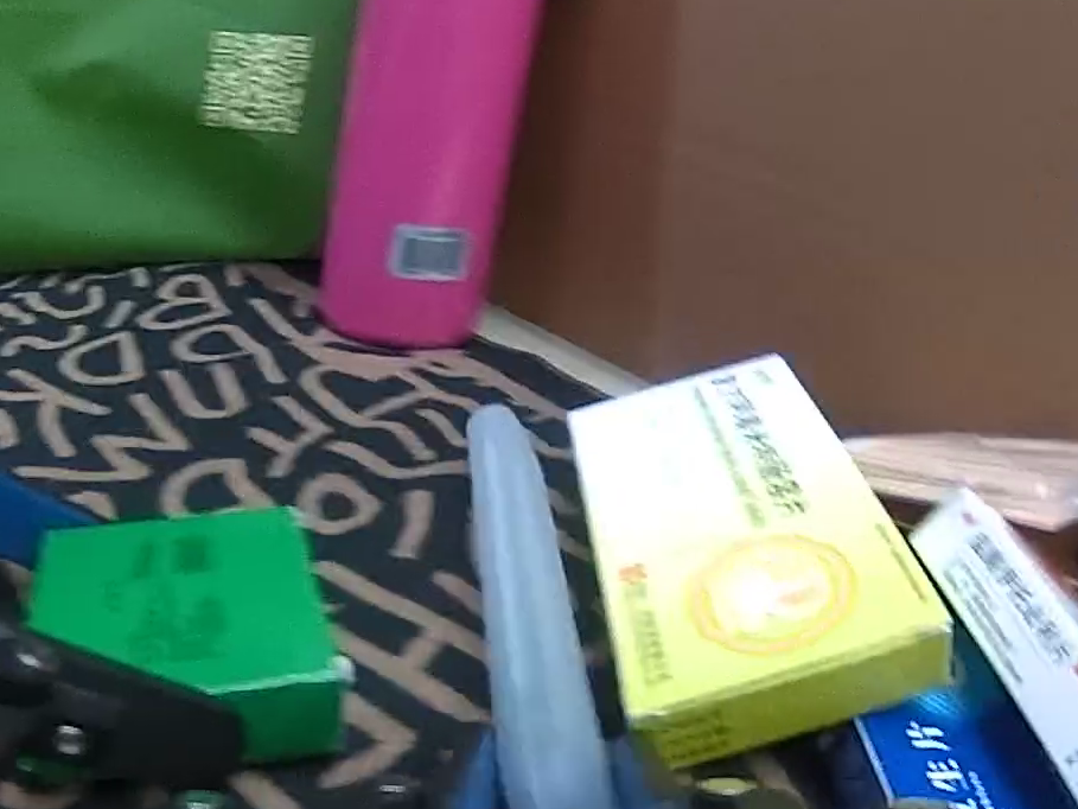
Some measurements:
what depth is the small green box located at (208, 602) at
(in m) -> I'd say 0.160 m.
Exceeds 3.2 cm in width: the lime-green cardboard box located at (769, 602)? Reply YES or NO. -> YES
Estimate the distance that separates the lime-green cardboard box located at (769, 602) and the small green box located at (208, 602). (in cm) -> I get 11.2 cm.
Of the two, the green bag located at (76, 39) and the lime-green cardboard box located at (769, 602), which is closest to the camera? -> The lime-green cardboard box is closest.
